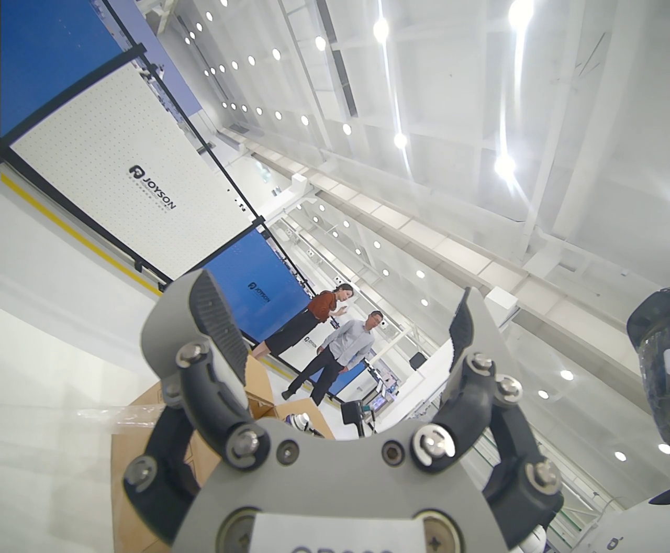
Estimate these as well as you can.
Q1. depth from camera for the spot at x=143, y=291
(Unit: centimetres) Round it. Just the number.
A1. 202

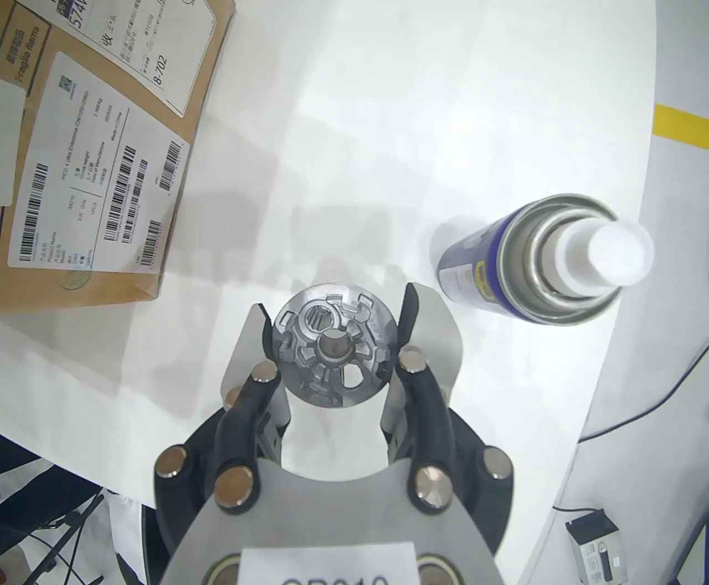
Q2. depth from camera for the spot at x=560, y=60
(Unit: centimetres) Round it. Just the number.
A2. 15

